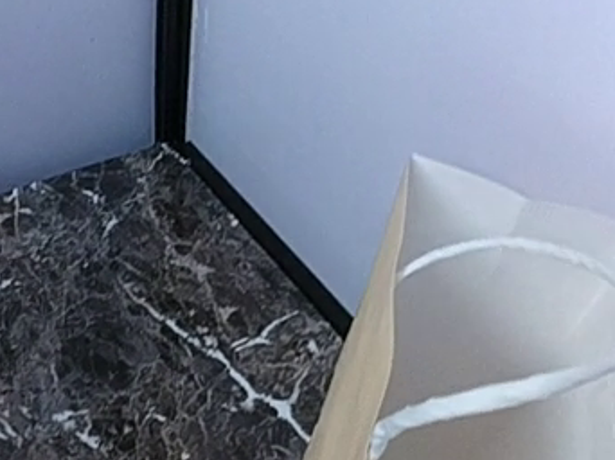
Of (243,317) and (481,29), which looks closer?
(481,29)

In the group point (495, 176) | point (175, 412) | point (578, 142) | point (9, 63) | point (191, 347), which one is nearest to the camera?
point (578, 142)

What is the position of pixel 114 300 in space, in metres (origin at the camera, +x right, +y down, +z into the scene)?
(-0.167, 0.061, 0.512)

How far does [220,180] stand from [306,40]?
230mm

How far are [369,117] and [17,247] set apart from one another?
13.61 inches

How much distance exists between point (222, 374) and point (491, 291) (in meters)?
0.263

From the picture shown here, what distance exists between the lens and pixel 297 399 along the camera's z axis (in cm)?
47.1

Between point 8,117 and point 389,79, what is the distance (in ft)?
1.347

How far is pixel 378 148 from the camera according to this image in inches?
18.67

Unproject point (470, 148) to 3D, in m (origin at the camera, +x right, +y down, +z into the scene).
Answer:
(0.109, -0.055, 0.401)

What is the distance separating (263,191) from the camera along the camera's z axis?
0.631 meters

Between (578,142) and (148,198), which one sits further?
(148,198)

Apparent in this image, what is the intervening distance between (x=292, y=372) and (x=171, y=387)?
9.8 cm

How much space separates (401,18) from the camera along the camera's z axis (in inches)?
16.30

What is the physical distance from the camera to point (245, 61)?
0.588 metres

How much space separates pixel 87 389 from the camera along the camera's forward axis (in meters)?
0.443

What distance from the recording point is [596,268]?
255 millimetres

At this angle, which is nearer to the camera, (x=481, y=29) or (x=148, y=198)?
(x=481, y=29)

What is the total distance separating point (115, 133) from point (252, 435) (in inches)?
16.73

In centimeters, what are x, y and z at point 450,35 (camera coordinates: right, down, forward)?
(9.5, -12.8, 38.6)

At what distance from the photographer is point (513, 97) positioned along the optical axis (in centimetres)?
36.2

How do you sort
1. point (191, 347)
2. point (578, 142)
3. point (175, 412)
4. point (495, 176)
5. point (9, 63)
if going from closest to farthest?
1. point (578, 142)
2. point (495, 176)
3. point (175, 412)
4. point (191, 347)
5. point (9, 63)

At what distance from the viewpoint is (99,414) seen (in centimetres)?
43.0
